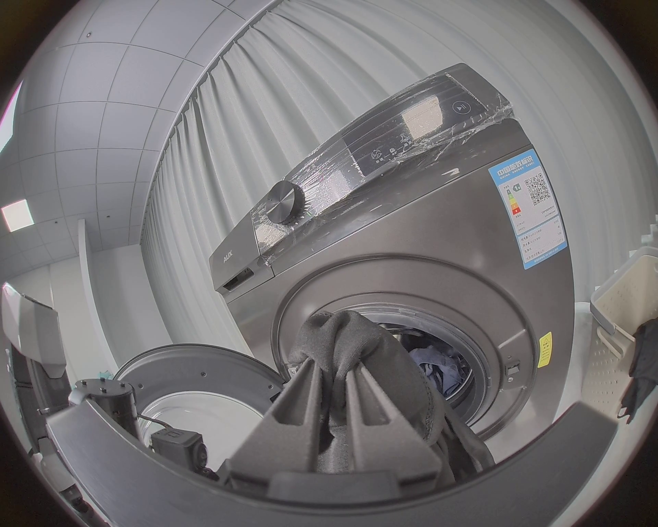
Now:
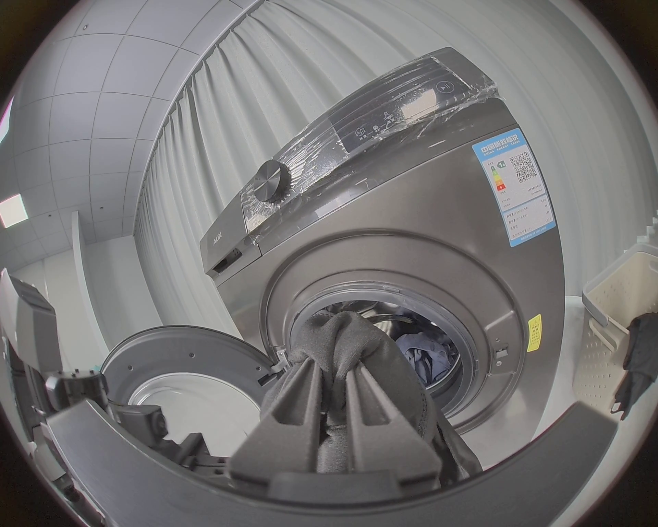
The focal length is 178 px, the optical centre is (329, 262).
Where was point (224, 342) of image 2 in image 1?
[236, 360]
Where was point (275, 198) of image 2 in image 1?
[289, 220]
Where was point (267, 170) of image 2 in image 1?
[280, 191]
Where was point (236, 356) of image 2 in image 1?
[248, 374]
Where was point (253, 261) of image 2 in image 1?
[265, 281]
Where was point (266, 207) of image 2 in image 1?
[279, 228]
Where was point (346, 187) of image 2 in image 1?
[362, 211]
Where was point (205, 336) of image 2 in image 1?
[217, 355]
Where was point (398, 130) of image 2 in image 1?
[416, 153]
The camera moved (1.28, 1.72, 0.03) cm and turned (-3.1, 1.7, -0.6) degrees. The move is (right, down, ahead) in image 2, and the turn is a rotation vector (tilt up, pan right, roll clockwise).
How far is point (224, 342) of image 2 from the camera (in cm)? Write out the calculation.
In image 1: (236, 360)
Lens distortion: too large to triangulate
Estimated depth ≈ 28.9 cm
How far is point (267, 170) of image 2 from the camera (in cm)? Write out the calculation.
In image 1: (280, 191)
Lens distortion: too large to triangulate
Estimated depth ≈ 22.0 cm
